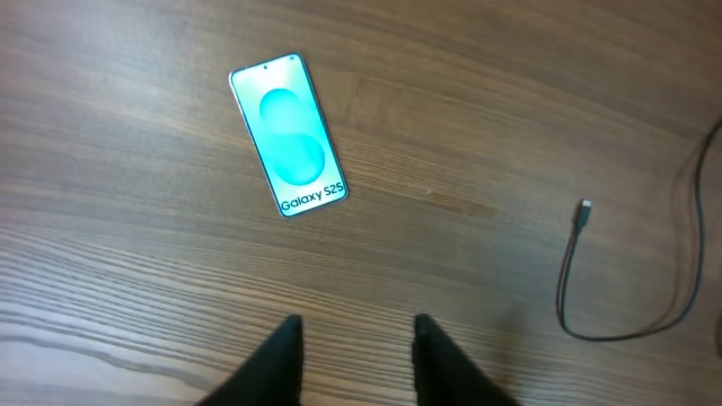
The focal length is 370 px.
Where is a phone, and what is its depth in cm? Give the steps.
Pixel: (272, 86)
Endpoints: (264, 63), (313, 208)
Size in pixels = √((313 − 264)² + (208 − 63)²) = 153 px
Physical size ≈ 14.3 cm
Depth = focal length × physical size ÷ size in pixels = 370 × 14.3 ÷ 153 = 34.6 cm
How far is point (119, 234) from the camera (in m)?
0.347
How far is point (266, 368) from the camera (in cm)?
6.5
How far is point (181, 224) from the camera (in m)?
0.355
